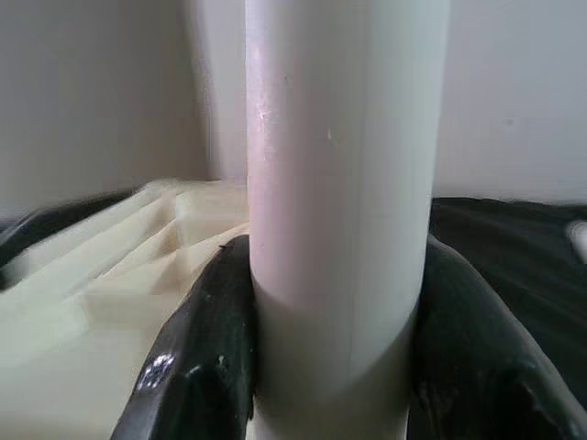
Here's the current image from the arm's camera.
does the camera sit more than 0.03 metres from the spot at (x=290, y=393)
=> yep
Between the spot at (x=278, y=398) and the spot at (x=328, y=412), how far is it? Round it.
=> 0.01 metres
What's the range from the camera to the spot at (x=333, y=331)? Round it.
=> 0.06 metres
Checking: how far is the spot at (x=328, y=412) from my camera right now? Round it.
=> 0.07 metres
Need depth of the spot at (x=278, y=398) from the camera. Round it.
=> 0.07 metres
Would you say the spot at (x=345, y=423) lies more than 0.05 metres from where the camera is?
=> yep
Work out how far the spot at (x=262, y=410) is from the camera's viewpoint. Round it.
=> 0.07 metres
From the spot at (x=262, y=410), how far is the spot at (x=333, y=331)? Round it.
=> 0.03 metres
